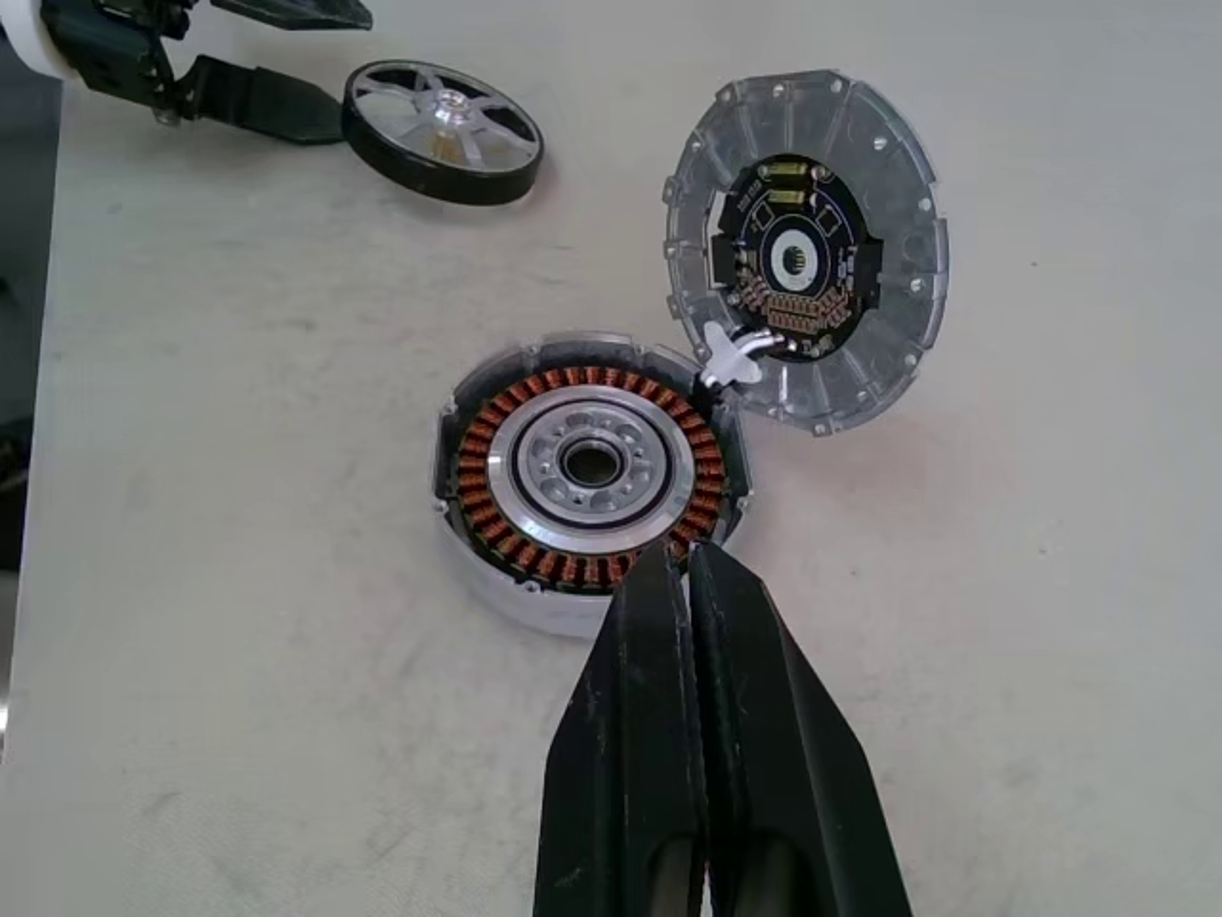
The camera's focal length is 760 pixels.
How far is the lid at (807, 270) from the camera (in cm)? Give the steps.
Actual size ~ 8.6 cm
Opposite edges: (793, 75), (820, 435)
Apparent size = sqrt((820 - 793)**2 + (435 - 75)**2) = 361 px
Distance from the camera = focal length * actual size / apparent size = 760 * 8.6 / 361 = 18.1 cm
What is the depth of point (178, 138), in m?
0.339
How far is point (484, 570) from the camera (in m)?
0.186
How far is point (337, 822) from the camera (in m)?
0.177
